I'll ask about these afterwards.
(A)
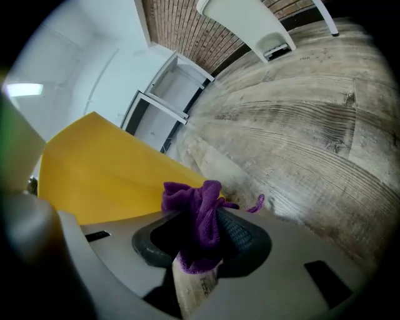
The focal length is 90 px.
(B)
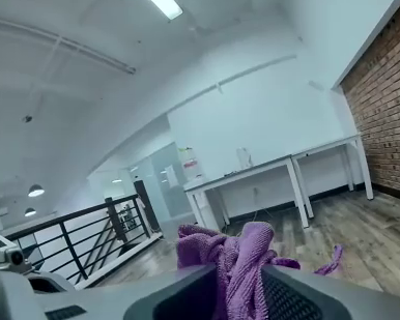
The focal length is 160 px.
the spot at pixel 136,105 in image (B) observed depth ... 315.6 cm
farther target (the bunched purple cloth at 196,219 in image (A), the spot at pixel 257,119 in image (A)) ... the spot at pixel 257,119 in image (A)
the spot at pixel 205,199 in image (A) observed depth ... 9.9 cm
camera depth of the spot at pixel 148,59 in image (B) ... 296.8 cm
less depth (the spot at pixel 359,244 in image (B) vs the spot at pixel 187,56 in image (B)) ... the spot at pixel 359,244 in image (B)
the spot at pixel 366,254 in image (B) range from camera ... 48.8 cm
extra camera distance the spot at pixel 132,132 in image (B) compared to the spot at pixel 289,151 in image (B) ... 133.2 cm
